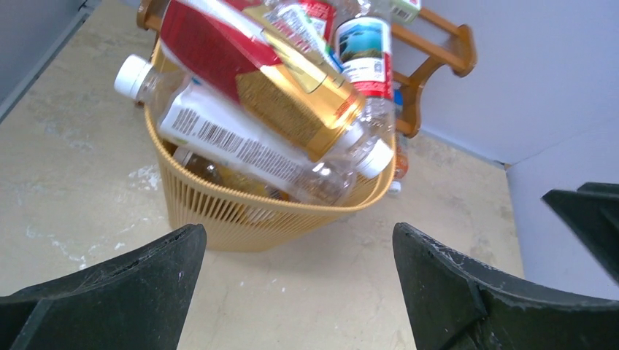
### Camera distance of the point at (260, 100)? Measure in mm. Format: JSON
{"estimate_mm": 212}

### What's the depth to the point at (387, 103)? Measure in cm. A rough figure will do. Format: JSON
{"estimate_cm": 33}

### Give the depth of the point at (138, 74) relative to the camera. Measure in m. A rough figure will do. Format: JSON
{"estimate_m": 0.23}

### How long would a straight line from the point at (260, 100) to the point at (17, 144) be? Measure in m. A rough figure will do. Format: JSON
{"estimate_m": 0.47}

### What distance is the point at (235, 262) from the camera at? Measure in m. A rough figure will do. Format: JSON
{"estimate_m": 0.52}

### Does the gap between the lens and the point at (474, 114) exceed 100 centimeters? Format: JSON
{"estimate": false}

